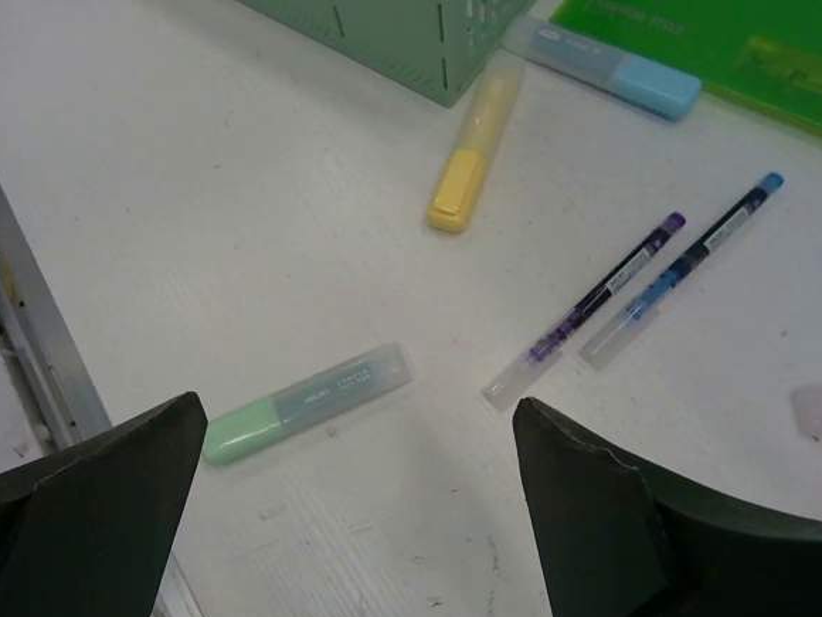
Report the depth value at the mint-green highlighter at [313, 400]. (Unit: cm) 29.4 cm.
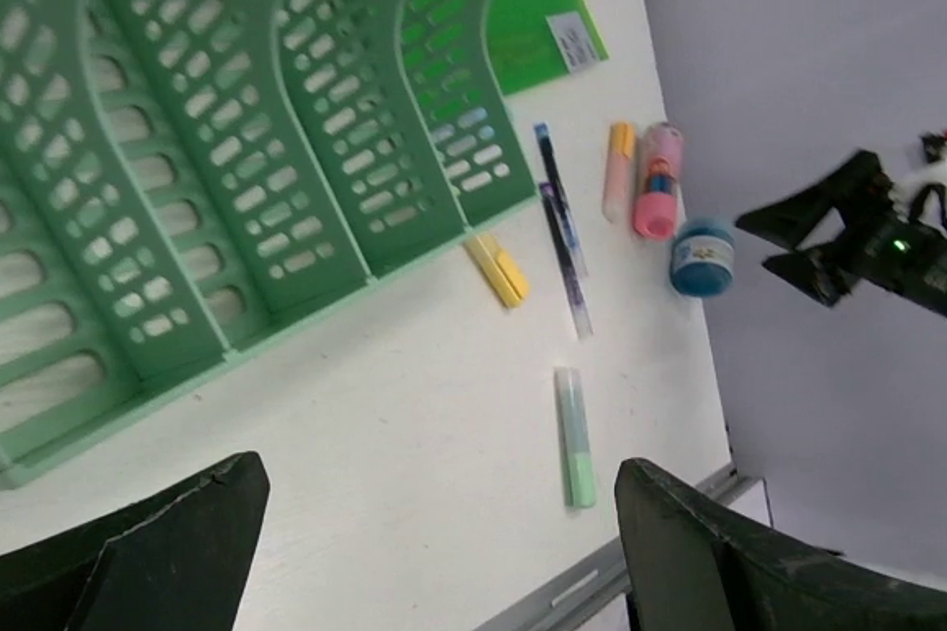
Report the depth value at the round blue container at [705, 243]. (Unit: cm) 70.8 cm.
